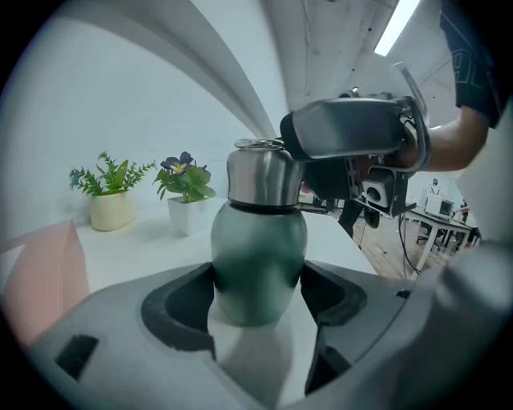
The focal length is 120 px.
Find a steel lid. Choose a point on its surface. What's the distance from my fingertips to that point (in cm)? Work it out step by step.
Where the fingertips would meet: at (263, 259), depth: about 11.0 cm
Steel lid: at (258, 172), depth: about 5.7 cm
Forward = object depth - fingertip depth = 5.7 - 11.0 = -5.3 cm
Right of the fingertips: about -0.6 cm
Down from the fingertips: about -6.8 cm
Total distance = sqrt(forward^2 + right^2 + down^2) = sqrt((-5.3)^2 + (-0.6)^2 + (-6.8)^2) = 8.6 cm
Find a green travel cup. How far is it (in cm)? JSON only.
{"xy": [258, 264], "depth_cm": 5.9}
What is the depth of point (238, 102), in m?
0.776
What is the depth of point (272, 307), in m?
0.067
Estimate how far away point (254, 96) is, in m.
0.717
